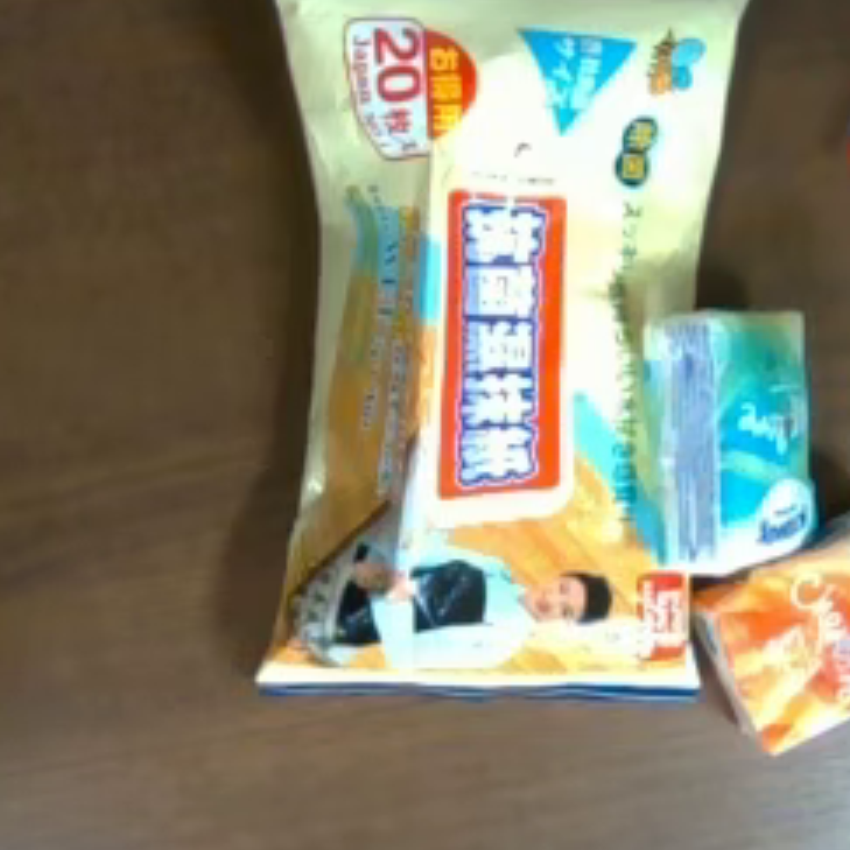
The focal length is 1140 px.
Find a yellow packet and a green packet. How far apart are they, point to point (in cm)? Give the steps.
Yellow packet: pixel (505, 68), depth: about 29.3 cm
Green packet: pixel (722, 519), depth: about 31.8 cm
Difference in the image plane: about 13.2 cm
Depth difference = 31.8 - 29.3 = 2.5 cm
Straight-line distance = sqrt(difference in the image plane^2 + depth difference^2) = sqrt(13.2^2 + 2.5^2) = 13.4 cm
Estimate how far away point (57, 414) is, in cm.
34.5
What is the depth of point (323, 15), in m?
0.291
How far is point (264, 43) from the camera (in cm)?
33.9
